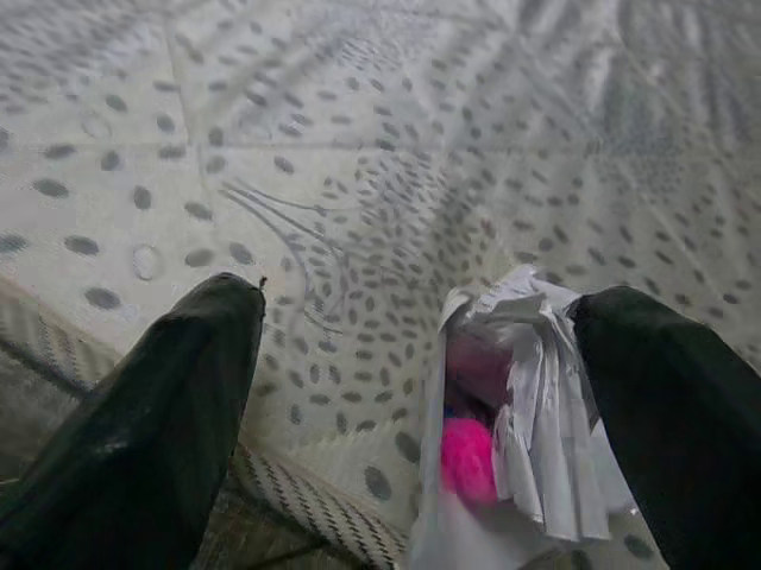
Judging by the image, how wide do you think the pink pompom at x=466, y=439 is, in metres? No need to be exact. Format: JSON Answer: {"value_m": 0.01}
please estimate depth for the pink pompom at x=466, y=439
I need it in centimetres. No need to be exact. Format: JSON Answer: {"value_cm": 11}
